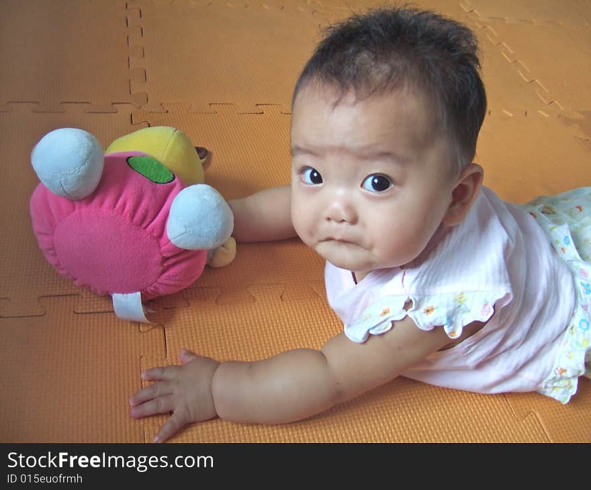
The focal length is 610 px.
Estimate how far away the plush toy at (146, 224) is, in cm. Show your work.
Edges: (31, 222), (234, 222)
Real span: about 28.1 cm
Apparent span = 234 - 31 = 203 px
Distance from the camera = focal length * real span / apparent span = 610 * 28.1 / 203 = 84.4 cm
